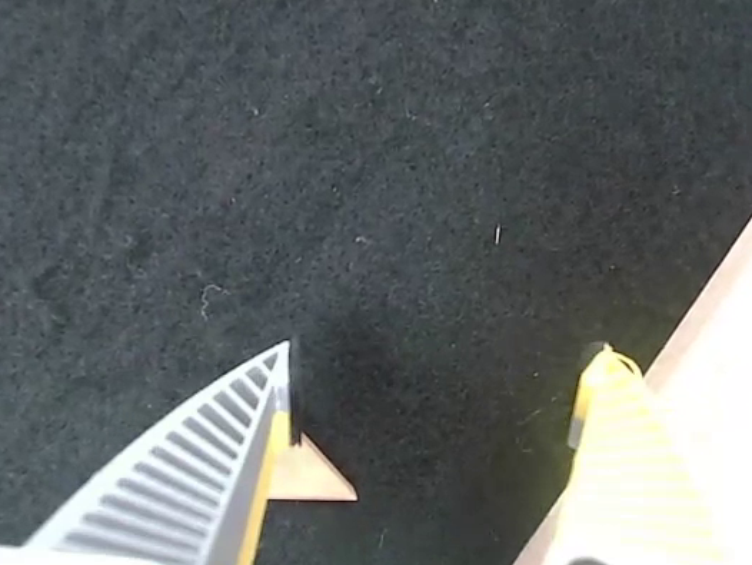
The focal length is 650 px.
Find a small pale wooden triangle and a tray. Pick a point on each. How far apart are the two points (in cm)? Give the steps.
Small pale wooden triangle: pixel (315, 474), depth ≈ 14.5 cm
Tray: pixel (746, 344), depth ≈ 15.5 cm
Offset across the image ≈ 10.6 cm
Depth offset = 15.5 - 14.5 = 1.0 cm
Straight-line distance = √(offset across the image² + depth offset²) = √(10.6² + 1.0²) = 10.6 cm
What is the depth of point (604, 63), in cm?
15.1
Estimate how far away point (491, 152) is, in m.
0.15
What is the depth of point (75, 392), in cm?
14.2
